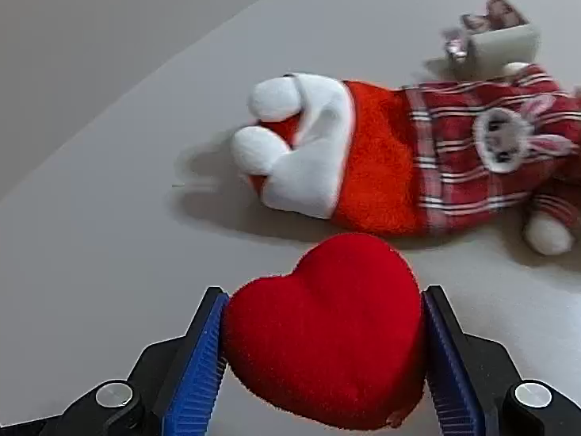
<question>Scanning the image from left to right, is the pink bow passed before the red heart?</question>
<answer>no</answer>
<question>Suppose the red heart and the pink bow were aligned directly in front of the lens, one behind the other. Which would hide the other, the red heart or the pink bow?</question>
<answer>the red heart</answer>
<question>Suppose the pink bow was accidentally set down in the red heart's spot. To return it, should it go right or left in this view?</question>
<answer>right</answer>
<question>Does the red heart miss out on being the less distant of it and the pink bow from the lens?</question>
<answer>no</answer>
